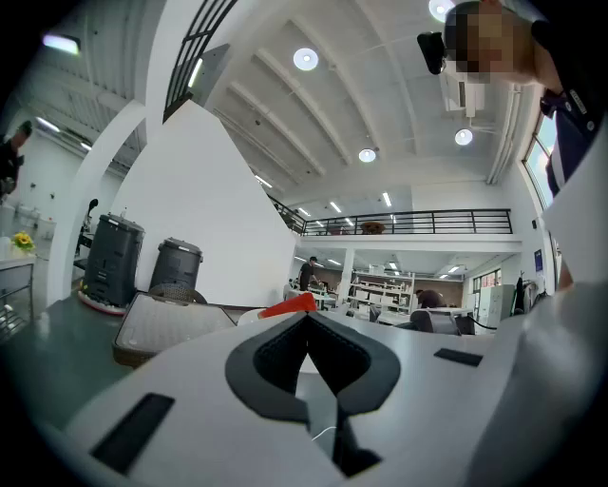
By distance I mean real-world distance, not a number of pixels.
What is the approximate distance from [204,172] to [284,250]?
249.6 cm

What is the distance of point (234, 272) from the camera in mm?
2667

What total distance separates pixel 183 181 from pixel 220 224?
1.002 metres

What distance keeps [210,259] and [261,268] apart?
1161 mm

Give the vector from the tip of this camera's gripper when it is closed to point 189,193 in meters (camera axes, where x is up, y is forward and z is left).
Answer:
(0.879, 1.825, 1.939)

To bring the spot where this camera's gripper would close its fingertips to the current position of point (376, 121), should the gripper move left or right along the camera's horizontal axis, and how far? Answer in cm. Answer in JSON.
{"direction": "right", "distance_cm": 228.7}

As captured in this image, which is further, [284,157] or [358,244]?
[284,157]

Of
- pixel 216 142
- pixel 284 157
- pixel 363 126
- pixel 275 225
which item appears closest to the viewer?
pixel 216 142

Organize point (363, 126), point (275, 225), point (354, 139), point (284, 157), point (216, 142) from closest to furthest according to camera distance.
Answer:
point (216, 142)
point (275, 225)
point (363, 126)
point (354, 139)
point (284, 157)

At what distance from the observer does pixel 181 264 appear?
1.395 metres

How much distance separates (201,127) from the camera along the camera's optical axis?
1.878 metres

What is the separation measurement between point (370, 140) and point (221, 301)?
6677mm

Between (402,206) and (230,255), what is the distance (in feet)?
23.765

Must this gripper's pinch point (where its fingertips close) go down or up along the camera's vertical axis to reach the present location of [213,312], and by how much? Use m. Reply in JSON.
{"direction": "down", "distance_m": 0.425}

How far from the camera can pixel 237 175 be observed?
257.6 centimetres

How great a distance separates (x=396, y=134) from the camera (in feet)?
12.117

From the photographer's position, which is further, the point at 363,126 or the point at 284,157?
the point at 284,157

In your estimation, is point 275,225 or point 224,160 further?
point 275,225

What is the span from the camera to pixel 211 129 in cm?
202.1

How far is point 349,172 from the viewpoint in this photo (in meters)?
5.793

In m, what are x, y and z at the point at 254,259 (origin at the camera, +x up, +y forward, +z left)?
(-0.352, 3.008, 1.119)

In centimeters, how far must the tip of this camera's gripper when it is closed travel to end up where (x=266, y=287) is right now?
347.5

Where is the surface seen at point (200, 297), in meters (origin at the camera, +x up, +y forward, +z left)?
(-0.482, 1.065, 0.930)

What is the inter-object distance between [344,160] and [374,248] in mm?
4067

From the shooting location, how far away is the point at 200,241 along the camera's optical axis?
7.072 feet

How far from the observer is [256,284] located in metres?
3.088

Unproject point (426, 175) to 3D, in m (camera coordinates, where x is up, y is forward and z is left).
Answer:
(2.418, 3.945, -4.304)
